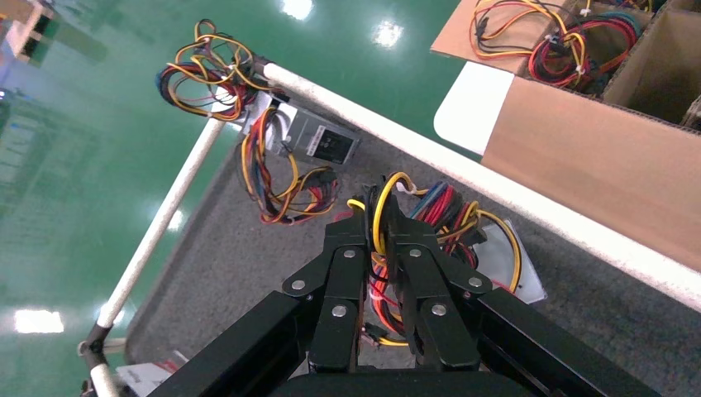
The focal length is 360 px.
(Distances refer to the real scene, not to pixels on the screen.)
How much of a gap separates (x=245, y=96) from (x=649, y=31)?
47.5cm

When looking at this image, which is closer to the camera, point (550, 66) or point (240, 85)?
point (550, 66)

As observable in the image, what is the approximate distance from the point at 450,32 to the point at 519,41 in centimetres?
9.3

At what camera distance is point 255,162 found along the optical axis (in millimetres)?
455

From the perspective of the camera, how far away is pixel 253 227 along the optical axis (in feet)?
2.244

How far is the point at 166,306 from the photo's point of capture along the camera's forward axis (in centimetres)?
74.6

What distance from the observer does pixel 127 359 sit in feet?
2.494

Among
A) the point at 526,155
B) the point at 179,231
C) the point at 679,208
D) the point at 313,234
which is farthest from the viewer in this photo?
the point at 179,231

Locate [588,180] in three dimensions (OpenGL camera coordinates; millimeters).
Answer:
(254, 24, -381)

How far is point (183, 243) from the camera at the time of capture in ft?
2.489

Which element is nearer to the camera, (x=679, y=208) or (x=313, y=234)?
(x=679, y=208)

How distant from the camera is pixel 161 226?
0.708 m

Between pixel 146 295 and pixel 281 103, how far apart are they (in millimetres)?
569

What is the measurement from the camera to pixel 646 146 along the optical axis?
0.338 m

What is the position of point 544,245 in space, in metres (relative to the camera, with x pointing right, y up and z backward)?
(0.216, -0.048, -0.401)

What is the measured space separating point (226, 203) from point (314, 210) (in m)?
0.267

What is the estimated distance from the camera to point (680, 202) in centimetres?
33.3
